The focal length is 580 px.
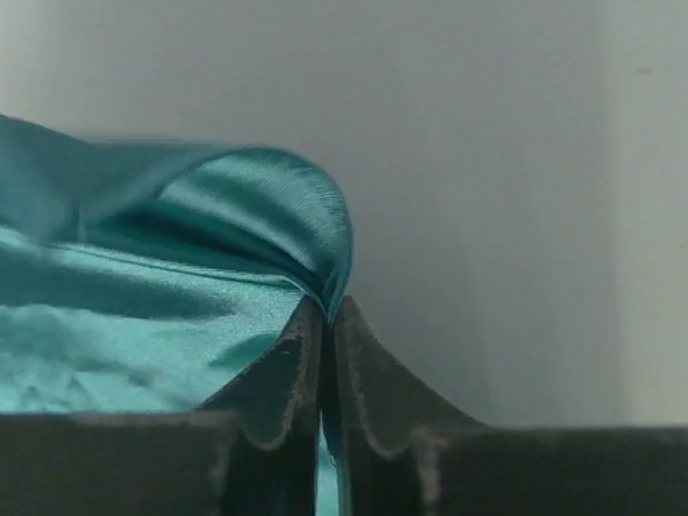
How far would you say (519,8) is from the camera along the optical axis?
0.729 feet

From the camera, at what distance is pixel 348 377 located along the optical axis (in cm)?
9.2

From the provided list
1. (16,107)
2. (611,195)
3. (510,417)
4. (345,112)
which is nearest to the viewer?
(611,195)

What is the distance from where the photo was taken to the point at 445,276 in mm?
269

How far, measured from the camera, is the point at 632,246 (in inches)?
8.48

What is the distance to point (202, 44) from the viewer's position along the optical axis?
341mm

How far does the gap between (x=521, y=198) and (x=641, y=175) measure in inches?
1.82

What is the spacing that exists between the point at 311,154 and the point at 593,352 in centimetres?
16.6

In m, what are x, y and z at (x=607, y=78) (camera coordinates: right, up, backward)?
(0.096, 0.066, -0.208)

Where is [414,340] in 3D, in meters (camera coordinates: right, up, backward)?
(0.035, -0.040, -0.288)

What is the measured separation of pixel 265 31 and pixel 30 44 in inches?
11.41

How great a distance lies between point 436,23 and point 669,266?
0.443 ft

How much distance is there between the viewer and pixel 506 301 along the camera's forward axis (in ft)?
0.83

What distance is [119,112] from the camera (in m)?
0.41

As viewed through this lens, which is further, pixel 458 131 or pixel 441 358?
pixel 441 358

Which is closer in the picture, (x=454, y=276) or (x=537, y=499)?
(x=537, y=499)

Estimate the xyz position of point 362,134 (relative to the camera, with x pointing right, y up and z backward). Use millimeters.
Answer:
(9, 61, -281)

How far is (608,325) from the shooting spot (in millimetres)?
227

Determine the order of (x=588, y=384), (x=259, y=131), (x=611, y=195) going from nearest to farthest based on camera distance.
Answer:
(x=611, y=195) < (x=588, y=384) < (x=259, y=131)

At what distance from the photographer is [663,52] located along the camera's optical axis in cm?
19.6

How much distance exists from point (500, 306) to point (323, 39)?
15.5cm

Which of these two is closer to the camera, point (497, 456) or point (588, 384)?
point (497, 456)

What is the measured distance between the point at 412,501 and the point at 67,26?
495 mm
